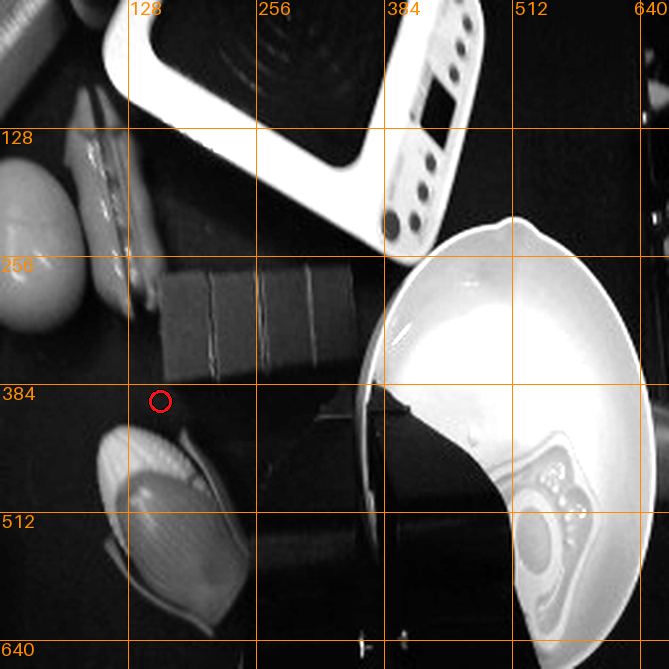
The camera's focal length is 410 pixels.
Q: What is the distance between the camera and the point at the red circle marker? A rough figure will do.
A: Approximately 20 cm.
